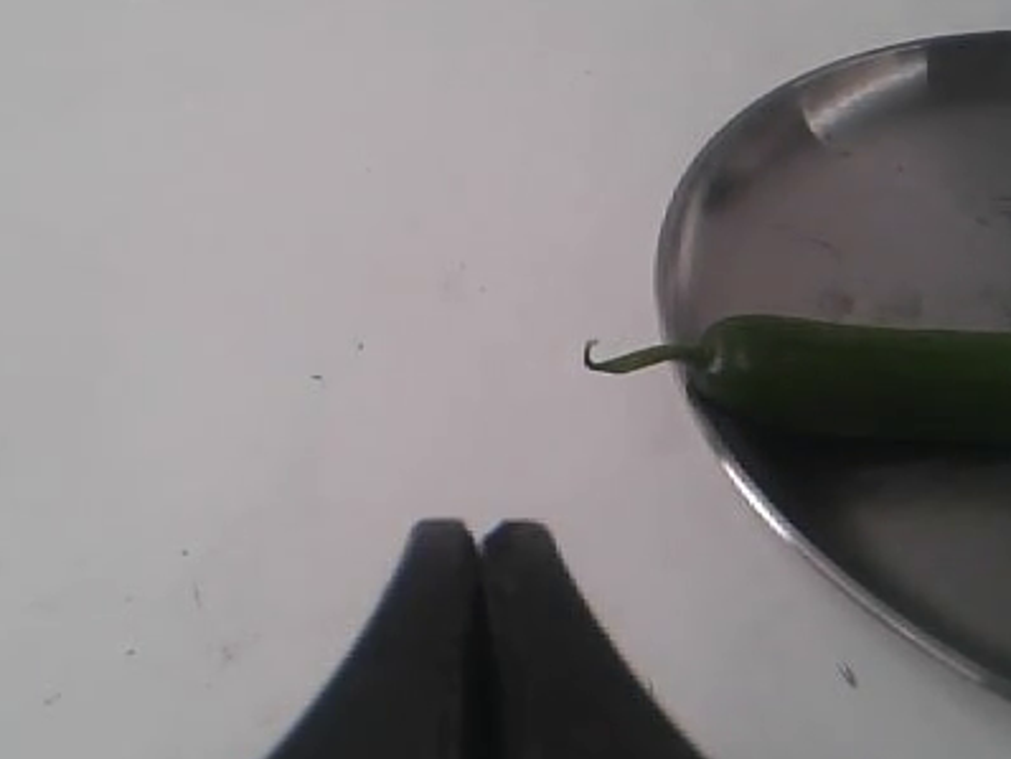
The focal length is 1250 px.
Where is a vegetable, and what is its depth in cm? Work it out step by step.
Position in the image: (826, 379)
Opposite edges: (896, 440), (902, 331)
Size in pixels = √((902 - 896)² + (440 - 331)²) = 109 px
Actual size ≈ 2.5 cm
Depth = focal length × actual size / size in pixels = 1250 × 2.5 / 109 = 28.7 cm
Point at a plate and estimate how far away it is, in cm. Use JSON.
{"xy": [956, 181], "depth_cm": 37.1}
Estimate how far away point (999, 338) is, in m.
0.286
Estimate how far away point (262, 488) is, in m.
0.285
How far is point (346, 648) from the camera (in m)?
0.252
